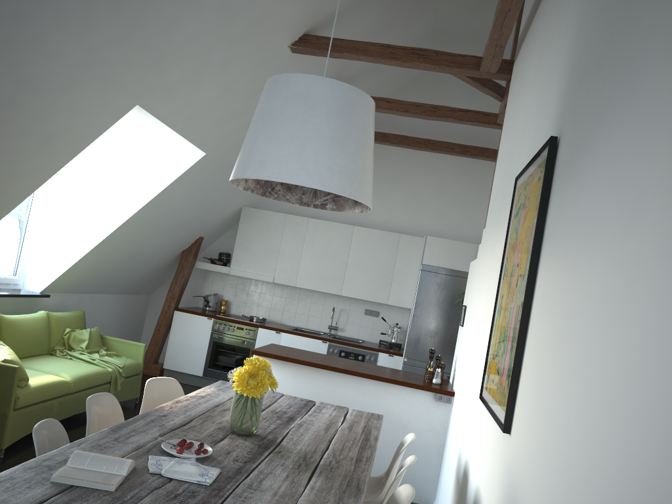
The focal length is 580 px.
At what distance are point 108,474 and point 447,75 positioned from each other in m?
7.11

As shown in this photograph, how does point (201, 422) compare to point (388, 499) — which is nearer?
point (388, 499)

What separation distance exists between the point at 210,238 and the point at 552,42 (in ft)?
18.9

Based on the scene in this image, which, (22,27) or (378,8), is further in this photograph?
(378,8)

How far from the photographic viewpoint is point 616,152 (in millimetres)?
1544

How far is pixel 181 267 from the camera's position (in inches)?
296

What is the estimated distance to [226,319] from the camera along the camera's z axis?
7.26 metres

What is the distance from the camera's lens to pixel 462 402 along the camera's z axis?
394cm

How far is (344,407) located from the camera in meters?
3.84

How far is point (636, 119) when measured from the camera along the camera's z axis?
1.43 meters

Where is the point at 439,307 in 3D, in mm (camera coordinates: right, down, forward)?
(1226, 657, 6900)

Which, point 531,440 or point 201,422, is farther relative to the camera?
point 201,422

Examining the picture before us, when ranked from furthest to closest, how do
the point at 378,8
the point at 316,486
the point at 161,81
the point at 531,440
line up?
the point at 378,8, the point at 161,81, the point at 316,486, the point at 531,440

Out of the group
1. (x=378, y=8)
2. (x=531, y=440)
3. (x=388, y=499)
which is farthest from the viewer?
(x=378, y=8)

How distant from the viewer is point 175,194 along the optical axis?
19.5ft

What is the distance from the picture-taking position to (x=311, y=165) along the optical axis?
248 cm

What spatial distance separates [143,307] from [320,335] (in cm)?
249

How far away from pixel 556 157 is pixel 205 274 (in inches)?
254

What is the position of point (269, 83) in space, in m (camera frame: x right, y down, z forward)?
(-0.31, -0.78, 2.69)

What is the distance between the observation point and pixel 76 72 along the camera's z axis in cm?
354

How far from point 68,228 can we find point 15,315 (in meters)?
1.07

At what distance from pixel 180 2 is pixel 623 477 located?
355 cm

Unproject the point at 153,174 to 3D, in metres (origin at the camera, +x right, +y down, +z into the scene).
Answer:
(-1.78, -0.76, 5.70)
